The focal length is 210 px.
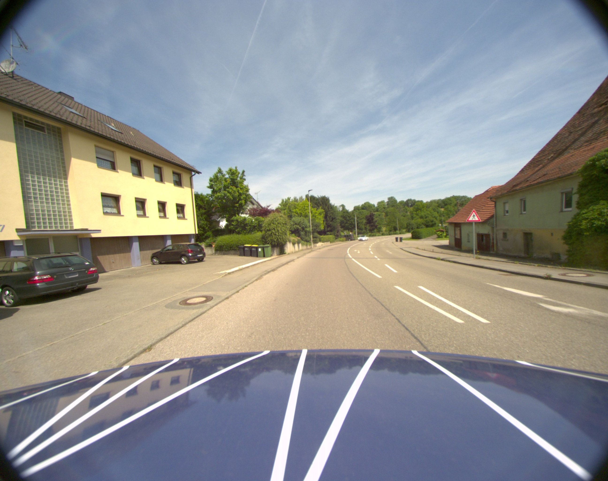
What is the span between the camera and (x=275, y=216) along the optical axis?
18.6 meters

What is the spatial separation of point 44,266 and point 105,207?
10336 millimetres

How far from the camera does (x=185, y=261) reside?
14373 mm

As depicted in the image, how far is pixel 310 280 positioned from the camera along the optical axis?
29.1 ft

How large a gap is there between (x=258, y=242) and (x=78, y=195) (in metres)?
11.3

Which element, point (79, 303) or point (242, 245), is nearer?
point (79, 303)

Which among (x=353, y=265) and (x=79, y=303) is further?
(x=353, y=265)

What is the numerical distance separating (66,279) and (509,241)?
26075mm

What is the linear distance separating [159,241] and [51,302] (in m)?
10.3

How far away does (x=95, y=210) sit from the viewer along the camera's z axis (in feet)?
40.2

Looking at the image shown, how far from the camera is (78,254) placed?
11.7m

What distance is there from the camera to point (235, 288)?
7368 mm

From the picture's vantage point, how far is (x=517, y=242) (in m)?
16.0

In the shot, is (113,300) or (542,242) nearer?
(113,300)

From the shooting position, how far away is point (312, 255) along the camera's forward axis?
20.9m

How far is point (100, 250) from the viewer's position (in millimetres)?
12796

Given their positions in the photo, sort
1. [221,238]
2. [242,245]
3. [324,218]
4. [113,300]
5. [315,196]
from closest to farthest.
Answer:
[113,300], [242,245], [221,238], [324,218], [315,196]

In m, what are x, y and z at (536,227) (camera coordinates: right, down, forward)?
(15.01, -1.00, 13.85)

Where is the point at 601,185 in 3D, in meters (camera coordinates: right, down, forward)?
(11.94, -2.31, 8.60)

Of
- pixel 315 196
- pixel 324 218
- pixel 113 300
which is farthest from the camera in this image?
pixel 315 196

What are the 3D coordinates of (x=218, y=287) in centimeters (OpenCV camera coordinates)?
(-304, 156, 747)

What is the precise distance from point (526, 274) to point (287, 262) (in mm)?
11417

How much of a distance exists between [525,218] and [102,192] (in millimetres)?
27598
